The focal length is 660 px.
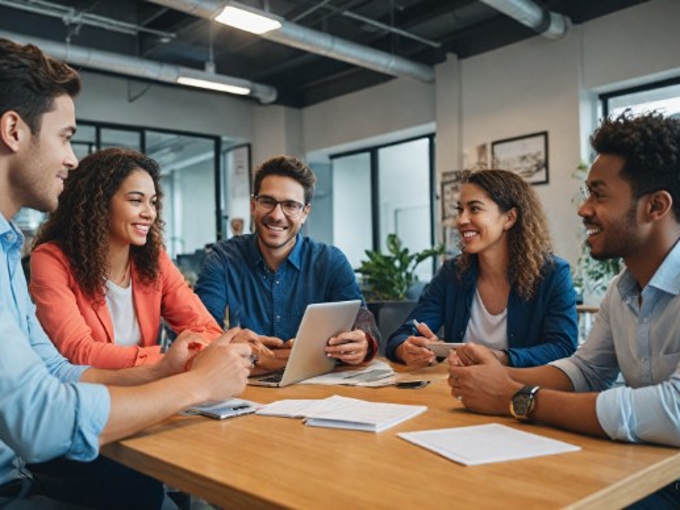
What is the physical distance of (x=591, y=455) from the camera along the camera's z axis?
3.72 ft

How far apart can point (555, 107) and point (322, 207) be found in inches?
164

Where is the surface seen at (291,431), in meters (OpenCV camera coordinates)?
(-0.10, 0.35, 1.32)

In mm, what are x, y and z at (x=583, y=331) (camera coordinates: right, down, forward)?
(2158, 683, 5929)

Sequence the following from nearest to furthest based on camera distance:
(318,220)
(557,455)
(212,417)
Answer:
1. (557,455)
2. (212,417)
3. (318,220)

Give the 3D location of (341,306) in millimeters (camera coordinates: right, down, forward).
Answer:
(4, 156, 1981)

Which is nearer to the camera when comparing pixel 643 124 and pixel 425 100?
pixel 643 124

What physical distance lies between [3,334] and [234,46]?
7.41 metres

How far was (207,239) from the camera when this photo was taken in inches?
377

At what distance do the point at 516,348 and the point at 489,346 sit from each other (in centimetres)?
21

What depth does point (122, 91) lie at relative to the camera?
822 cm

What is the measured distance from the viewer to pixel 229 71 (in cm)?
848

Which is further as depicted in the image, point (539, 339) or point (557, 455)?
point (539, 339)

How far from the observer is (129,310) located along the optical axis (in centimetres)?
223

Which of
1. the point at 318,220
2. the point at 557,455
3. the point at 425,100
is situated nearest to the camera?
the point at 557,455

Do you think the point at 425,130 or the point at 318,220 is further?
the point at 318,220

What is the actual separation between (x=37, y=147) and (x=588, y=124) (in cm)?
571

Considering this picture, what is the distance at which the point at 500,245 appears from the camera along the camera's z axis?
2589 millimetres

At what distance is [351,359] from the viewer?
2.14 m

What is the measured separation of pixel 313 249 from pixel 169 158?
7.45 metres

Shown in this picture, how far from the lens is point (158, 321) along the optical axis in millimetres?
2307

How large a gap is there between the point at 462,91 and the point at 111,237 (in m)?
5.54

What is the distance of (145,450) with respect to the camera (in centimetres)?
121
